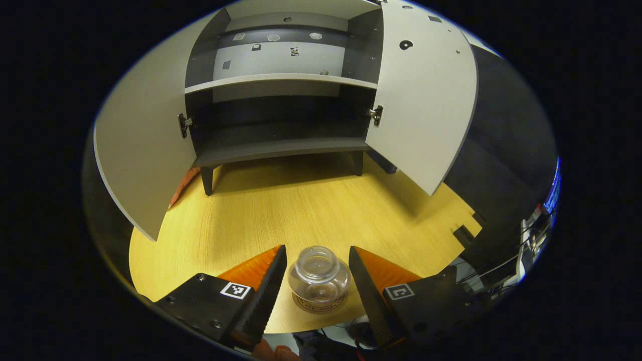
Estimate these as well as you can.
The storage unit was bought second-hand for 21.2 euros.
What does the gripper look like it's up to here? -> It seems to be picking up or moving a clear jar, perhaps to put it in the open cabinet.
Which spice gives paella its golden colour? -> Saffron
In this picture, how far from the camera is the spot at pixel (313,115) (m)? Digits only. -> 0.593
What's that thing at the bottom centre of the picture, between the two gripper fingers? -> A clear, rounded jar
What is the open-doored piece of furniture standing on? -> The cabinet is standing on the wooden table.
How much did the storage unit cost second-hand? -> 21.2 euros
